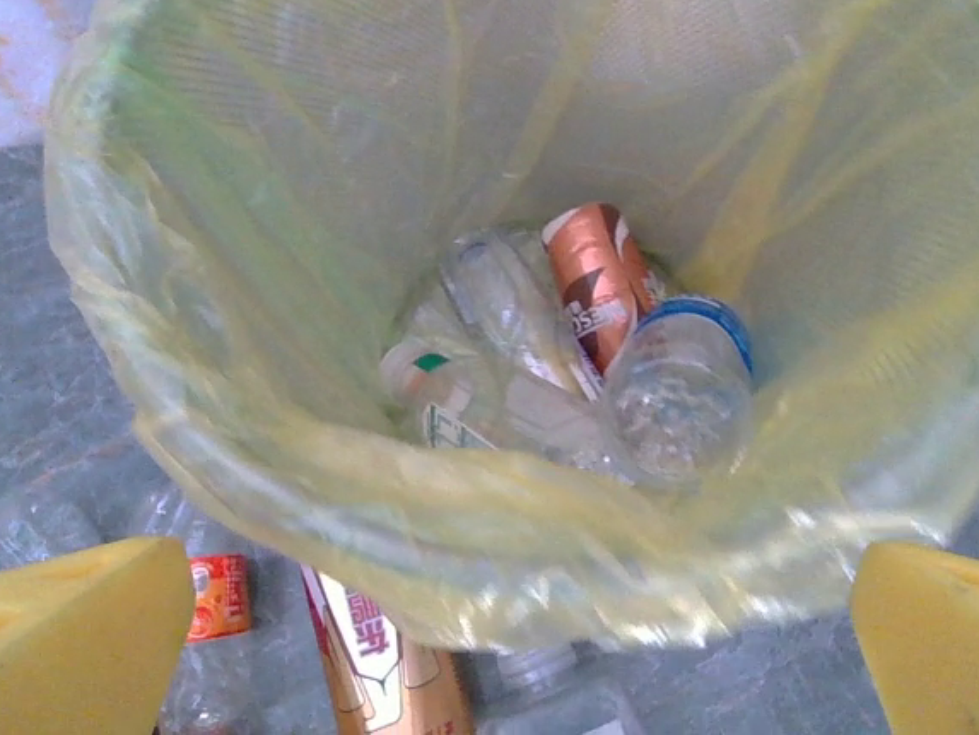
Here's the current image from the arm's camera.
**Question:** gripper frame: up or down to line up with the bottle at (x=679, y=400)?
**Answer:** Down

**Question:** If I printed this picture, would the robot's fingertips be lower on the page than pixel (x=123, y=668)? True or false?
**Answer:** False

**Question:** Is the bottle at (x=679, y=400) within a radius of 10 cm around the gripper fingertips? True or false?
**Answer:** False

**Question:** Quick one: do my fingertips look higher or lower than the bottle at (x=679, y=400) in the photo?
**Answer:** Lower

